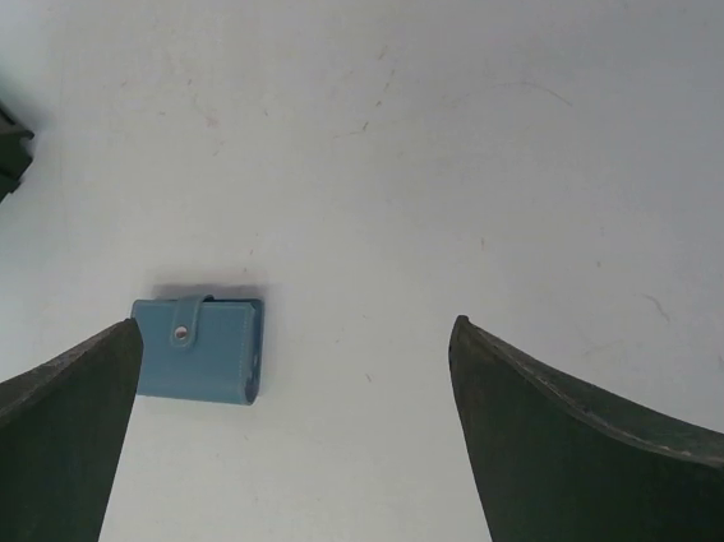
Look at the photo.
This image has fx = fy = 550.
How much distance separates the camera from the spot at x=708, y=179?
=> 13.7 inches.
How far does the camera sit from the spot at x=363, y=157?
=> 16.3 inches.
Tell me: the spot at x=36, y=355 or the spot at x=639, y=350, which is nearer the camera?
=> The spot at x=639, y=350.
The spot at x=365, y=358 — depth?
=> 14.9 inches.
